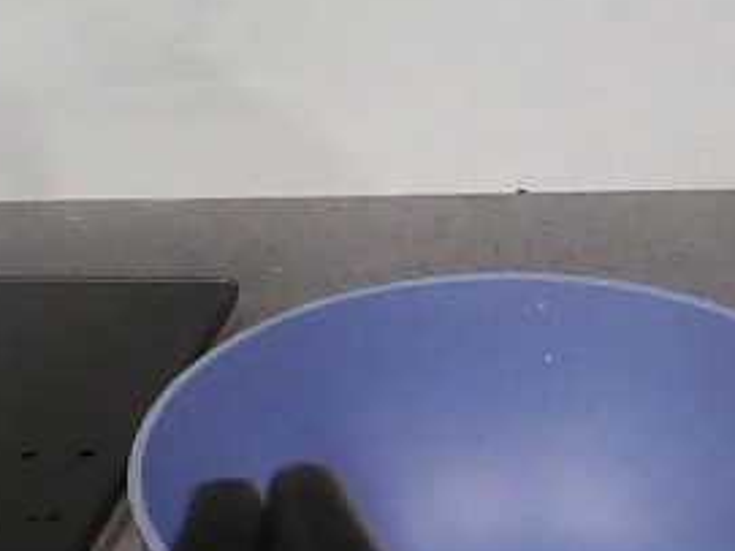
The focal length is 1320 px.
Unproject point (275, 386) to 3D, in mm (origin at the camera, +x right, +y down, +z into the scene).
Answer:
(-23, 28, 333)

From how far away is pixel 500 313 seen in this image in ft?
1.126

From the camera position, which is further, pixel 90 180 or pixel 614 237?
pixel 90 180

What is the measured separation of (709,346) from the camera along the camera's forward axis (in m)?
0.316

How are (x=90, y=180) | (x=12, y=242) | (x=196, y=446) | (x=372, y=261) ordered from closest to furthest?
(x=196, y=446) → (x=372, y=261) → (x=12, y=242) → (x=90, y=180)

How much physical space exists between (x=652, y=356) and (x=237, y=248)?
10.37 inches

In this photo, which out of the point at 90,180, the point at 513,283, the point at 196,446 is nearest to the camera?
the point at 196,446

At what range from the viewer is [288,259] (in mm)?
545

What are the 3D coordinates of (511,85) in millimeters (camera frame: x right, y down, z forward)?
(63, -84, 586)

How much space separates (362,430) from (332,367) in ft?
0.066

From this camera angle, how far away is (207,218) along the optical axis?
59.4 cm

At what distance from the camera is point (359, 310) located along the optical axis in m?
0.340

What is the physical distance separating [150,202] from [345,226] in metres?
0.105

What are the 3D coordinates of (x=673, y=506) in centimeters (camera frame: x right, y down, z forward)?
(7.1, 5.4, 32.1)

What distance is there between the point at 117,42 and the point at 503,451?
12.88 inches

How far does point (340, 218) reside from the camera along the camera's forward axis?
22.88 inches

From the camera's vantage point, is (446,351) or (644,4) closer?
(446,351)

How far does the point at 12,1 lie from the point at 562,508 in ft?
1.237

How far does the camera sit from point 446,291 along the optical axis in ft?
1.124

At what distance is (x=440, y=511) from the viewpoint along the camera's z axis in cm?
35.1

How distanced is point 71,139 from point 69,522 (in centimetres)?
28.5

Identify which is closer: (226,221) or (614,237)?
(614,237)

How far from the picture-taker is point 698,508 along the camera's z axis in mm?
315
